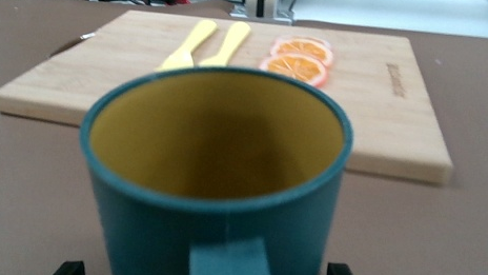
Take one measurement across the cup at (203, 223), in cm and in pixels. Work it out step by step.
Real size ≈ 6.3 cm
Endpoints: (101, 223), (329, 223)
Size in pixels = 329 - 101 = 228 px
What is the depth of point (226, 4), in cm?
54.6
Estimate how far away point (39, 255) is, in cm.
20.1
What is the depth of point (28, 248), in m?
0.20
